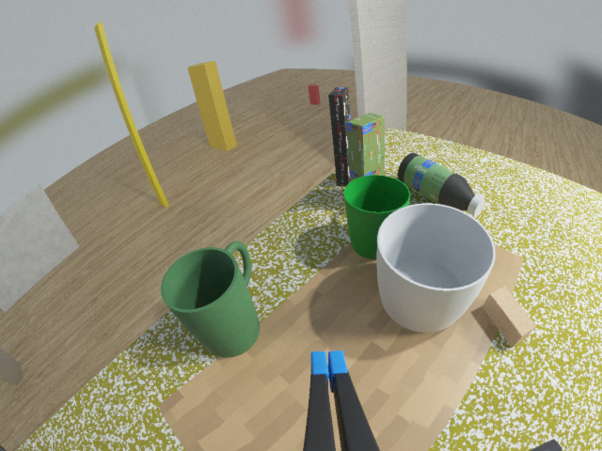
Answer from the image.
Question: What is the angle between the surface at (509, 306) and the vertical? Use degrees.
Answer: 90 degrees

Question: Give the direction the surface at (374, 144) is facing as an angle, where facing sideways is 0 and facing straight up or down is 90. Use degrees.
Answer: 0 degrees

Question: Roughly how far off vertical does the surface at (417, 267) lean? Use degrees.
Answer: 90 degrees

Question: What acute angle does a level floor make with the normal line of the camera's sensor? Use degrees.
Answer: 40 degrees

